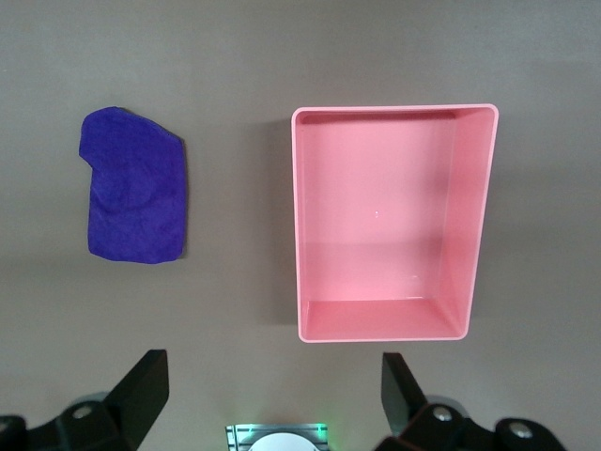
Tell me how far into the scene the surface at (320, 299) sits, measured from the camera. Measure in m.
0.61 m.

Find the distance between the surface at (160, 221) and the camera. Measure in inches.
22 in.

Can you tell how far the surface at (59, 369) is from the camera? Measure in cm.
66 cm.

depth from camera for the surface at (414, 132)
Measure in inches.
21 in.

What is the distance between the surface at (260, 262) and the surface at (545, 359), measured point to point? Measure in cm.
54 cm.

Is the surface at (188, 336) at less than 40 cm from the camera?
No.

